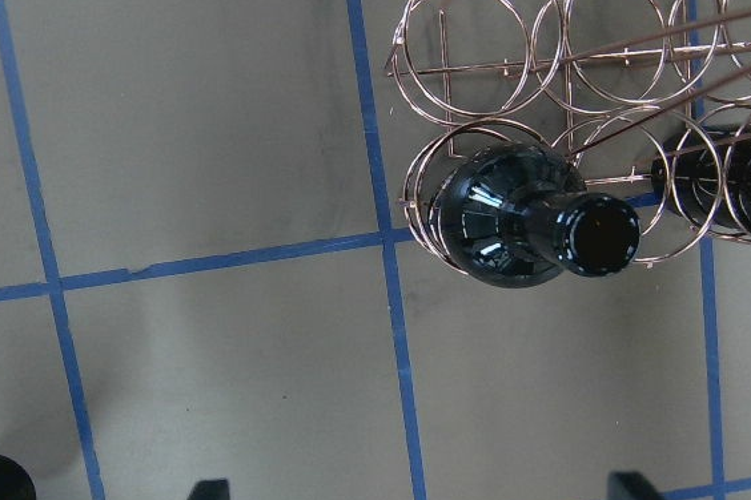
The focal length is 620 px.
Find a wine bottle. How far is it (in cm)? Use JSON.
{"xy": [515, 216], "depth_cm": 25.9}
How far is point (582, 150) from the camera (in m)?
0.442
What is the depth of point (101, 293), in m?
0.448
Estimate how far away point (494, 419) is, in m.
0.473
